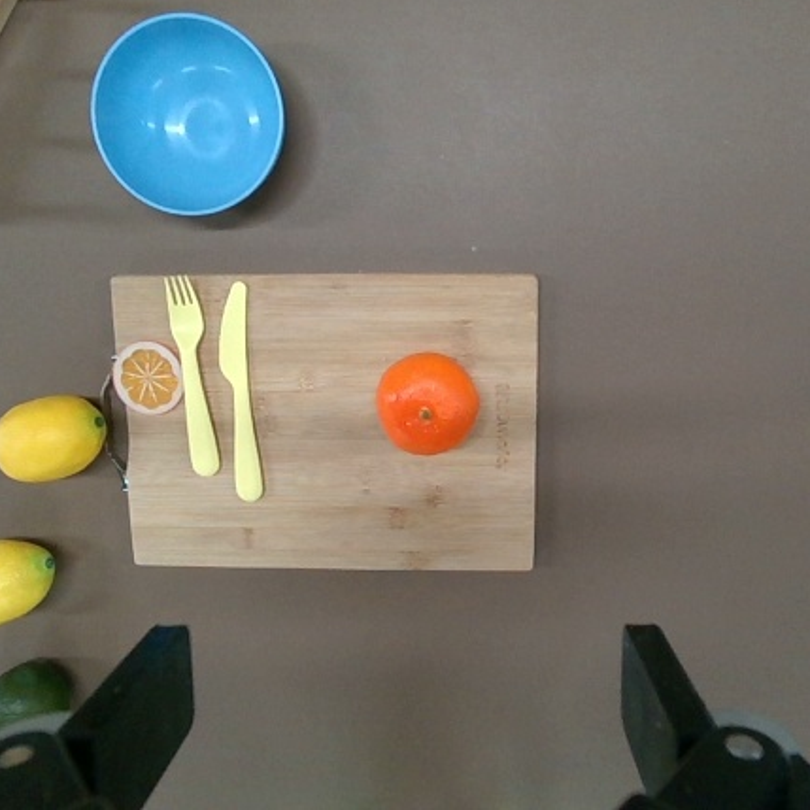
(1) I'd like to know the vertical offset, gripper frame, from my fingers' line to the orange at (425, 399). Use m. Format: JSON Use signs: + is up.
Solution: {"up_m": 0.007}
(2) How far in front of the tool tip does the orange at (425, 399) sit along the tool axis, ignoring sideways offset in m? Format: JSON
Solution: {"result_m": 0.357}
